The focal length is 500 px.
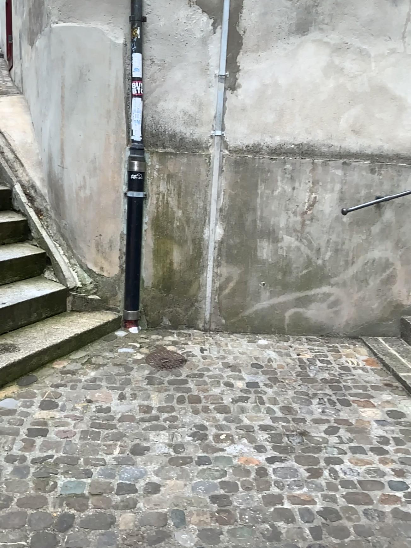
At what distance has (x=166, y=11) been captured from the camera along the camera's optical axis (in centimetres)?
334

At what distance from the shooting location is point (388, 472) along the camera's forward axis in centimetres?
233

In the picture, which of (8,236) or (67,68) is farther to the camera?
(8,236)

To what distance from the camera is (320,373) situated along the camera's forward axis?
10.5ft

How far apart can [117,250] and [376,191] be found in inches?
74.7

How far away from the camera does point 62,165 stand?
3.54m

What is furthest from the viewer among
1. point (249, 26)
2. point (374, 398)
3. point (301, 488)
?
point (249, 26)

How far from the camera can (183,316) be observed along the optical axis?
3.66m

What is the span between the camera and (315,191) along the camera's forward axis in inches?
141

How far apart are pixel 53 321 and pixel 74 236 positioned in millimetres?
688

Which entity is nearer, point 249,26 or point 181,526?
point 181,526

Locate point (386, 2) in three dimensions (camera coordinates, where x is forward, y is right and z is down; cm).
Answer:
(340, 123, -185)

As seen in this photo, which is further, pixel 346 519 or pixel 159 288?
pixel 159 288

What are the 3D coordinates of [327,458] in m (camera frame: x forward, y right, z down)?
(2.39, 0.57, 0.87)

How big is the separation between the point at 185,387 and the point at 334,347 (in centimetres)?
123

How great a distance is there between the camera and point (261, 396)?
113 inches

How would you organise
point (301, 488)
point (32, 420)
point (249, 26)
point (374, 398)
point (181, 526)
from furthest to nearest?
point (249, 26)
point (374, 398)
point (32, 420)
point (301, 488)
point (181, 526)

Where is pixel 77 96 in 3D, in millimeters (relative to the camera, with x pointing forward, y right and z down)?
(3443, -883, -1218)

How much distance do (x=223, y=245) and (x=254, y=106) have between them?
99 cm

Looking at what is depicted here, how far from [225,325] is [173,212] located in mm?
905

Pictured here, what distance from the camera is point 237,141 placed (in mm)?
3498

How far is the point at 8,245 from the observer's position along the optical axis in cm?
367

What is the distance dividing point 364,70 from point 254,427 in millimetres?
2526
